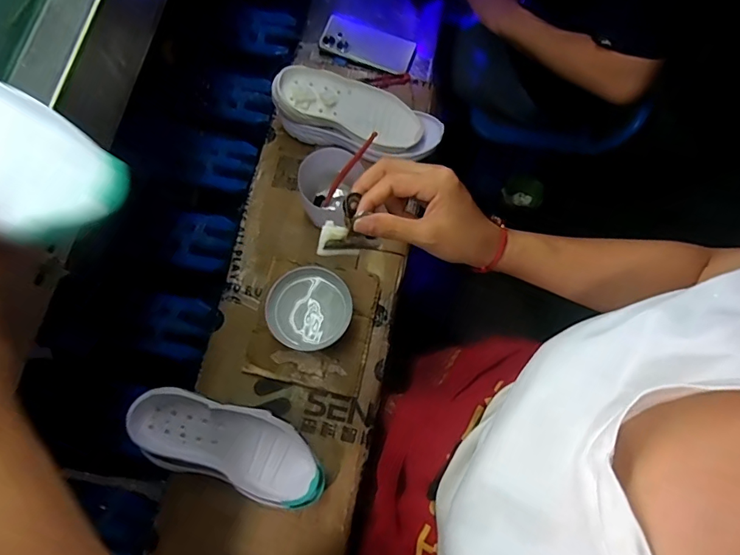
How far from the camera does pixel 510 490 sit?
0.250 metres

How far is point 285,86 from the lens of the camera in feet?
2.325

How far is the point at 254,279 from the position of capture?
69.1cm

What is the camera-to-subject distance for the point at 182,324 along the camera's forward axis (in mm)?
718

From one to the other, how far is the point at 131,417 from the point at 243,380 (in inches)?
5.69

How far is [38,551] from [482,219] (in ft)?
1.110

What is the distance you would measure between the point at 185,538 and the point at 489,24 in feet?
2.972

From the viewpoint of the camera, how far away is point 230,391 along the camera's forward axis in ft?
2.129

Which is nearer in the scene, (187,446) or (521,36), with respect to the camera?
(187,446)

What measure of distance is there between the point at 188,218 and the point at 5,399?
1.858 feet

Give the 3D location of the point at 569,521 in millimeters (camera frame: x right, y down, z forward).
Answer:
(94, 115, 222)

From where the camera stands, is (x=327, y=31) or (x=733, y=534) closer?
(x=733, y=534)

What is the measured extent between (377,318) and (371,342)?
37 mm

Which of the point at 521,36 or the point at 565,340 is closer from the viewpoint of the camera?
the point at 565,340

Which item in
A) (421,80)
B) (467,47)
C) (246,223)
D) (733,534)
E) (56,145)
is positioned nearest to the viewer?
(733,534)

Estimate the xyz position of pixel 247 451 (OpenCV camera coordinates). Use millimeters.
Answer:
(-153, 217, 586)

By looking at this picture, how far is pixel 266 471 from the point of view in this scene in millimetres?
586

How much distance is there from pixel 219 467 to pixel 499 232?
443 mm

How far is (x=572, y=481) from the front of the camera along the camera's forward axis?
234 mm

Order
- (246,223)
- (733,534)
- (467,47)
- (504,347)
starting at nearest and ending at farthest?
(733,534) < (504,347) < (246,223) < (467,47)

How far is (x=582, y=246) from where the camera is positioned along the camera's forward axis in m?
0.397

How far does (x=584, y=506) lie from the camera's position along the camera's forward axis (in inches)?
8.77

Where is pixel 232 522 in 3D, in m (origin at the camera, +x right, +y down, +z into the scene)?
(-0.178, 0.316, 0.607)
